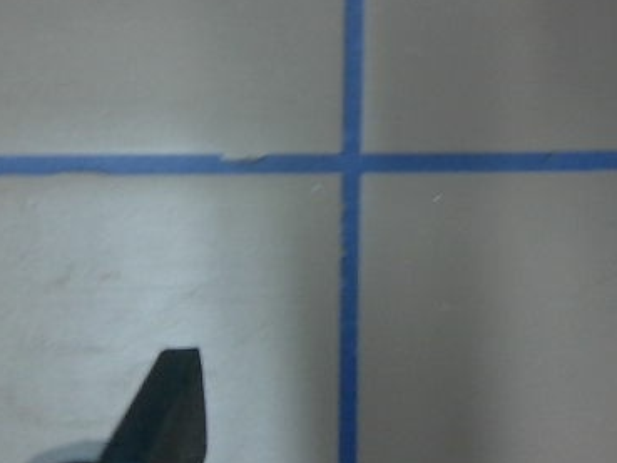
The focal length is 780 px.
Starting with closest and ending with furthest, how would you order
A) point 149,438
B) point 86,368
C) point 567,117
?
point 149,438
point 567,117
point 86,368

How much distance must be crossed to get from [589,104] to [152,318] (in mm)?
242

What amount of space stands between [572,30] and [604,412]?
198mm

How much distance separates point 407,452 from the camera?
412 mm

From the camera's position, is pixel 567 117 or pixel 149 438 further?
pixel 567 117

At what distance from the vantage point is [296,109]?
38.1cm

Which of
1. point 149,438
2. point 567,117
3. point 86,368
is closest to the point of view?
point 149,438

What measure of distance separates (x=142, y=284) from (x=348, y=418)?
0.124m

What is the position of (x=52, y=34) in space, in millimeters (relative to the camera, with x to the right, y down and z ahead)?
(-121, -94, 378)

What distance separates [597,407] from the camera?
0.405 meters

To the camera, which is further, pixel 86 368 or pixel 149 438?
pixel 86 368

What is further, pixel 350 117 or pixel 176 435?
pixel 350 117

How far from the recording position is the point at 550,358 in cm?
40.1

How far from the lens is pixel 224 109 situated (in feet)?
1.254

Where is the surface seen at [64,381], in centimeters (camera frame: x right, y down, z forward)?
(-12.1, 7.4, 40.9)

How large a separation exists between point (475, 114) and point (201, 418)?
26.6 centimetres

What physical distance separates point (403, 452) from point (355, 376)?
48 mm

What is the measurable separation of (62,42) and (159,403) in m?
0.292

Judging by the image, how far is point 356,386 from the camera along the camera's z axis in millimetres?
406

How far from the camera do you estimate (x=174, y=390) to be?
132 mm

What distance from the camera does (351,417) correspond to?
40.9 cm

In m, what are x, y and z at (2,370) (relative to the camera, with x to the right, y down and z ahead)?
(-0.151, 0.068, 0.408)

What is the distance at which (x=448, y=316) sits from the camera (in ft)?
1.306
